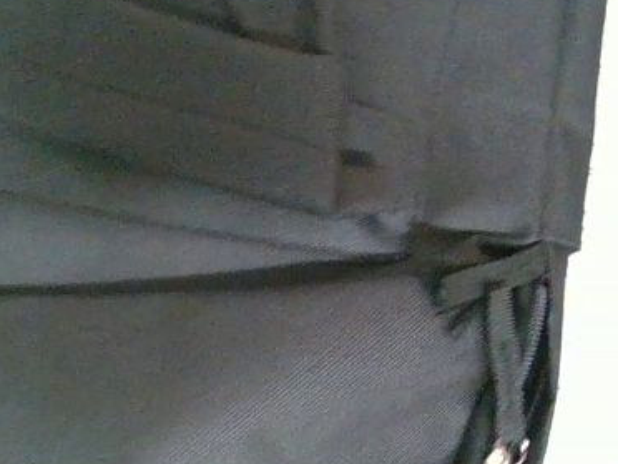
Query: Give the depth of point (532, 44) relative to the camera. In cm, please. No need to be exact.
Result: 23
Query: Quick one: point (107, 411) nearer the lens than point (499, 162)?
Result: yes
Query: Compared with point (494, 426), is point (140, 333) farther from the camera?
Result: no
